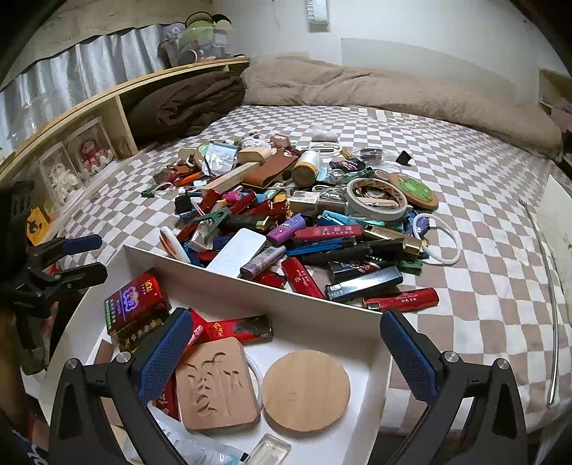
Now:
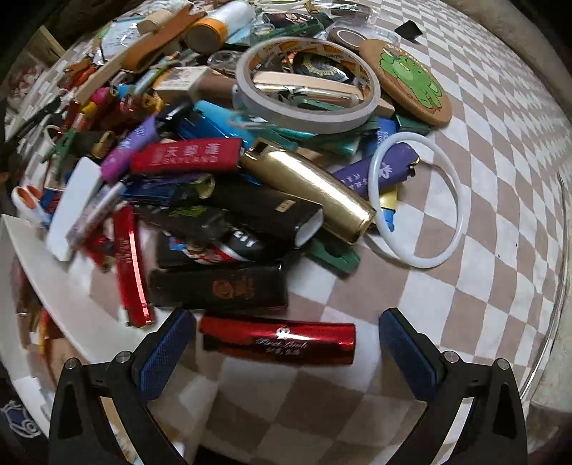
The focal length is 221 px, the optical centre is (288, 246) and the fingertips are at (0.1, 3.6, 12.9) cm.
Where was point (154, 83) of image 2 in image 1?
[273, 197]
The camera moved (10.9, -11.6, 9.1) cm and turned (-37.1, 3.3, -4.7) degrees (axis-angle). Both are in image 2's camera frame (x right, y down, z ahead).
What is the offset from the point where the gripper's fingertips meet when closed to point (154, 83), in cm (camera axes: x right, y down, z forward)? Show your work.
Match in image 1: (273, 197)
Lens distortion: too large to triangulate
Estimated depth ≈ 14.4 cm
Right of the camera ≈ -13.4 cm
Down from the camera ≈ -16.3 cm
From the fingertips = (right, down, depth) − fingertips = (-13.4, -16.3, 14.4) − (0.1, 3.6, 12.9) = (-13.5, -19.9, 1.5) cm
Would the fingertips close on that exact spot? no
